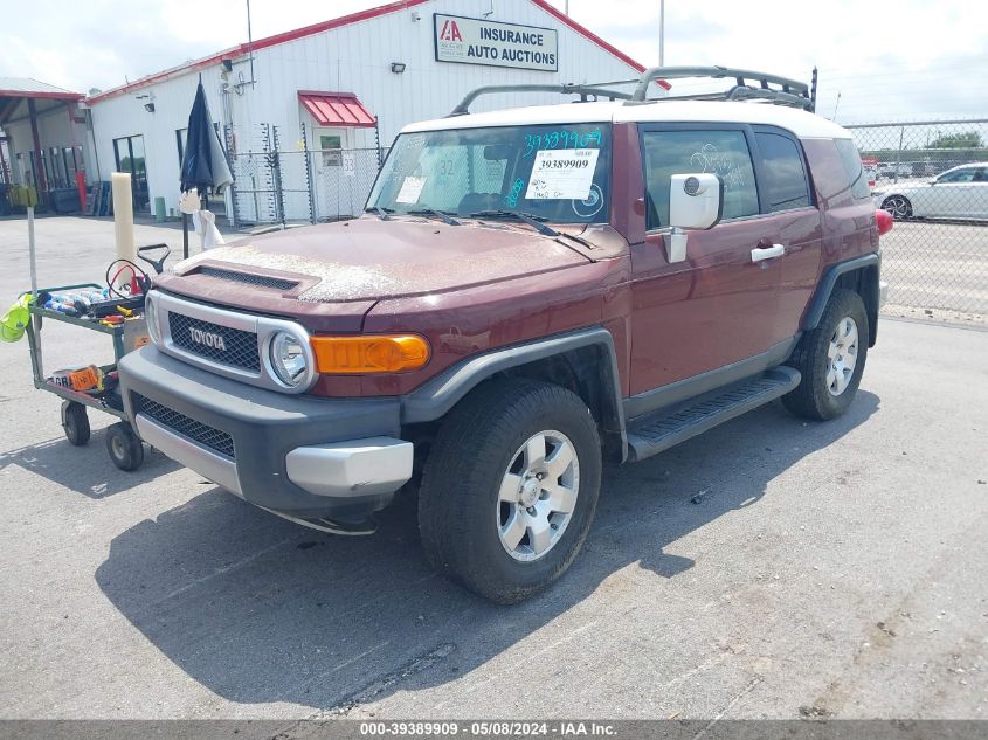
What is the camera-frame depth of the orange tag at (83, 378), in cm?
515.2
